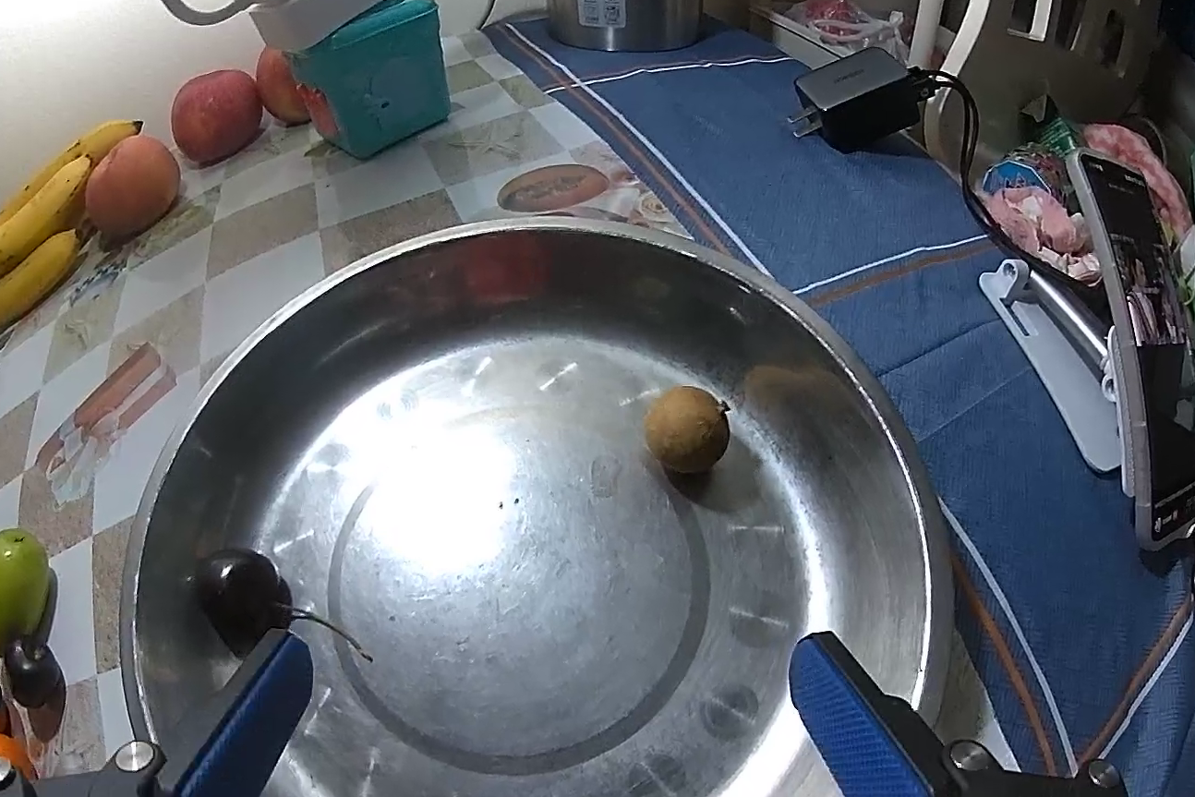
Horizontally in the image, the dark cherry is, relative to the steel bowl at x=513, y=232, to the left.
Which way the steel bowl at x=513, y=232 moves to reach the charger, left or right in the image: right.
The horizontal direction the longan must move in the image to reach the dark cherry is left.
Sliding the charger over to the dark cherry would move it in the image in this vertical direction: down.
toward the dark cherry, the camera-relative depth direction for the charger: closer
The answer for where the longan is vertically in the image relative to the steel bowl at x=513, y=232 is down.
